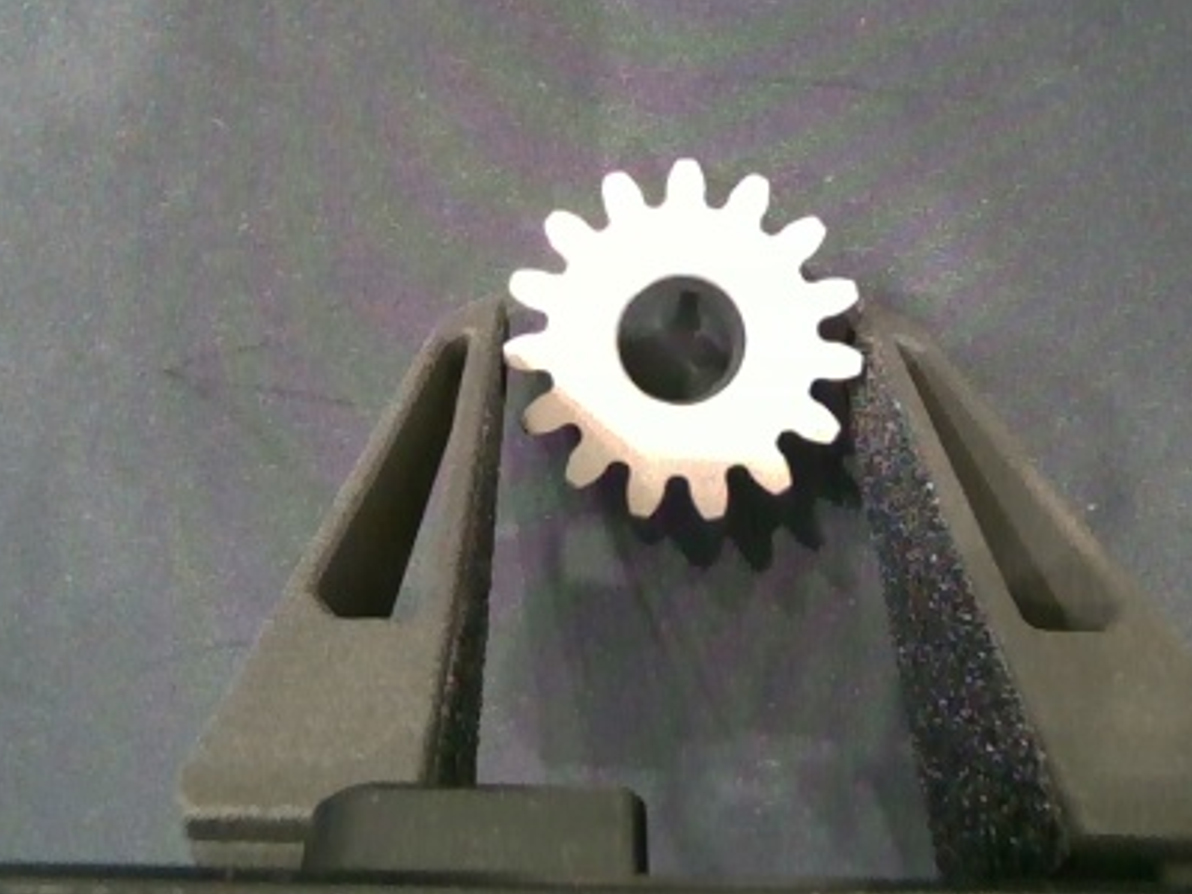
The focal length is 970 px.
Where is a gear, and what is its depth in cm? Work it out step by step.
Position in the image: (689, 257)
Edge pixels: (677, 474), (691, 158)
Span in pixels = √((691 − 677)² + (474 − 158)²) = 316 px
Actual span ≈ 3.7 cm
Depth = focal length × actual span ÷ span in pixels = 970 × 3.7 ÷ 316 = 11.4 cm
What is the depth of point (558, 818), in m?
0.061
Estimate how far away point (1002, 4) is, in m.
0.136
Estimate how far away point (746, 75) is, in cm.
13.7
